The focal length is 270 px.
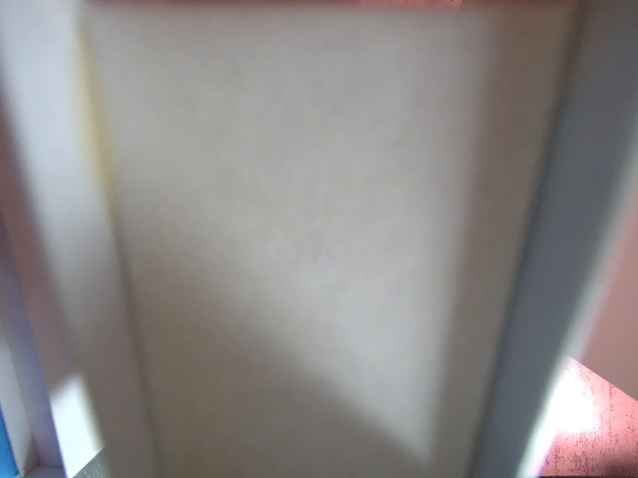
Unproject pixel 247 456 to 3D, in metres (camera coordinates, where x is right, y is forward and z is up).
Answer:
(-0.017, 0.062, -0.048)

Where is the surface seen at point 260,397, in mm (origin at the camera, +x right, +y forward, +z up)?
(-18, 81, -45)

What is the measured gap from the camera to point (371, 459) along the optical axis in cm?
6.2

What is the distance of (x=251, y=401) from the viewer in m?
0.08

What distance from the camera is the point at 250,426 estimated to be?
76 mm

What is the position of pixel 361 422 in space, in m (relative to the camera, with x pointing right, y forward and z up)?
(0.011, 0.075, -0.047)

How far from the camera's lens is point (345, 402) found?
8.0 centimetres

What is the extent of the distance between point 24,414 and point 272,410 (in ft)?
0.40

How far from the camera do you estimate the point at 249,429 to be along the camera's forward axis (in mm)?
75

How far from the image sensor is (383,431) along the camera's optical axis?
0.241 ft

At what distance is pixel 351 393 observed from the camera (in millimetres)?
79

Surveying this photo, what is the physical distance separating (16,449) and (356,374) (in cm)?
15.1

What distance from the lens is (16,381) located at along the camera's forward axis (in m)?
0.11

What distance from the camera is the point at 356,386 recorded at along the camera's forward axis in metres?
0.08
